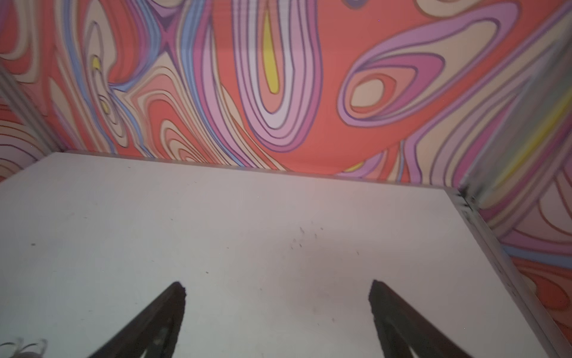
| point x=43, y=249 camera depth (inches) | 14.8 |
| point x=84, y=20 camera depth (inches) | 17.3 |
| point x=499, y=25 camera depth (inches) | 12.2 |
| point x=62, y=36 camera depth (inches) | 18.4 |
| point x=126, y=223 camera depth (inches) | 16.3 |
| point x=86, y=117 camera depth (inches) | 23.3 |
